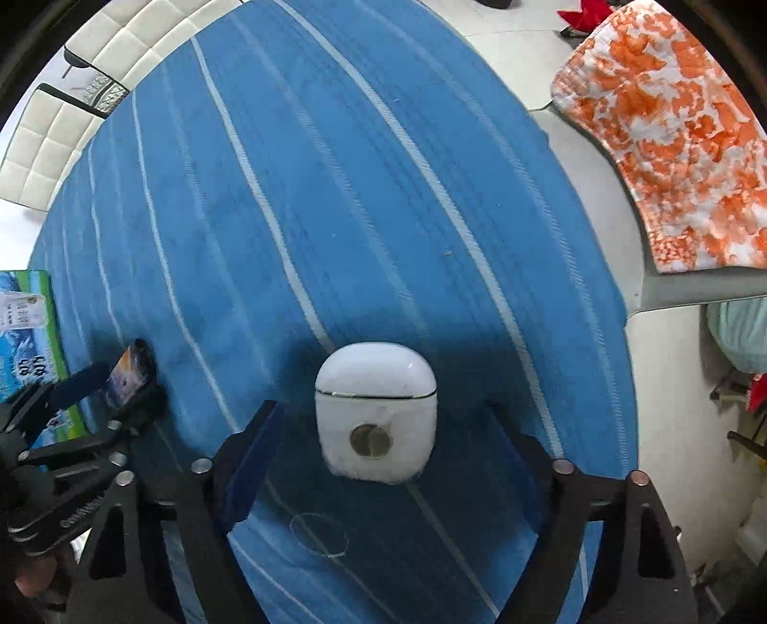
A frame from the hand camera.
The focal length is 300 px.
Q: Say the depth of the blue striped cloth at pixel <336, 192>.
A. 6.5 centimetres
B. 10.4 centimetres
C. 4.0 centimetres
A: B
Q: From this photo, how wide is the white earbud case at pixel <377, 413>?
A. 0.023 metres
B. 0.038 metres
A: B
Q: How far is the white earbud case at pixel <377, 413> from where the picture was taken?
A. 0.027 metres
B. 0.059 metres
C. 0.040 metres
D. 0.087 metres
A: D
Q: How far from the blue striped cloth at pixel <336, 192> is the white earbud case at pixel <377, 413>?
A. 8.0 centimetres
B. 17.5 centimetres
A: A
